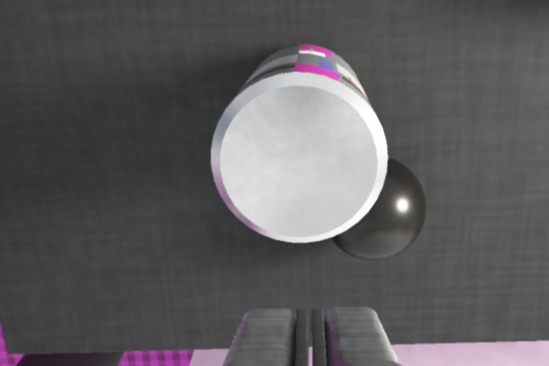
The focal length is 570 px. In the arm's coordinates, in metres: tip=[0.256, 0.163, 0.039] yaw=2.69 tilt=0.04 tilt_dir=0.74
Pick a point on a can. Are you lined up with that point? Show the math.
Can: pixel (299, 148)
Going straight down, the gripper lands at: (312, 178)
Offset right in the picture ≈ -0.005 m
Offset up in the picture ≈ 0.012 m
Picture right, in the arm's axes = (cos(yaw), sin(yaw)) = (cos(2.69), sin(2.69)) = (-0.900, 0.436)
Picture up, in the arm's axes = (-sin(yaw), cos(yaw)) = (-0.436, -0.900)
Move = offset right · picture right + offset up · picture up = -0.005 · (-0.900, 0.436) + 0.012 · (-0.436, -0.900) = (-0.001, -0.013) m
Goal = tip + move = (0.256, 0.163) + (-0.001, -0.013) = (0.255, 0.150) m
Length of the move = √((-0.001)² + (-0.013)²) = 0.013 m
Lined up (within 0.02 m)? 0.013 < 0.02, so yes
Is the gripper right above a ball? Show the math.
Ball: pixel (387, 218)
Going straight down, the gripper lands at: (312, 178)
Offset right in the picture ≈ 0.036 m
Offset up in the picture ≈ -0.042 m
Picture right, in the arm's axes = (cos(yaw), sin(yaw)) = (cos(2.69), sin(2.69)) = (-0.900, 0.436)
Picture up, in the arm's axes = (-sin(yaw), cos(yaw)) = (-0.436, -0.900)
Move = offset right · picture right + offset up · picture up = 0.036 · (-0.900, 0.436) + (-0.042) · (-0.436, -0.900) = (-0.014, 0.053) m
Goal = tip + move = (0.256, 0.163) + (-0.014, 0.053) = (0.242, 0.216) m
Length of the move = √((-0.014)² + 0.053²) = 0.055 m
Lined up (within 0.02 m)? 0.055 ≥ 0.02, so no
